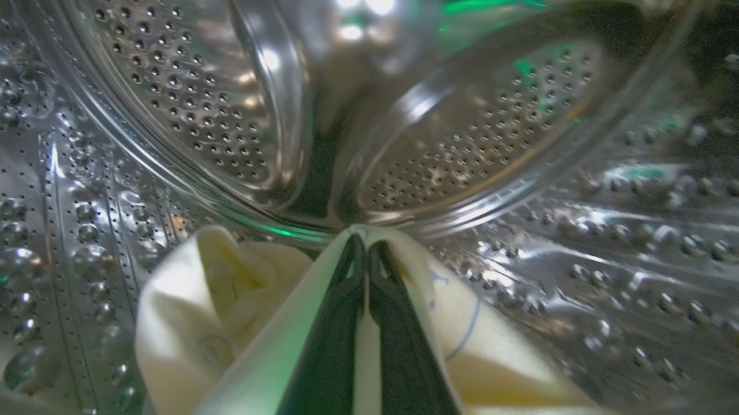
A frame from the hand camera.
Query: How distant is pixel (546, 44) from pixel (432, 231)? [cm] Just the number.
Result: 20.5
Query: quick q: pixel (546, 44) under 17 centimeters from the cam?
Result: Nope.
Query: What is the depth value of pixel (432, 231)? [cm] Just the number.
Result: 32.3
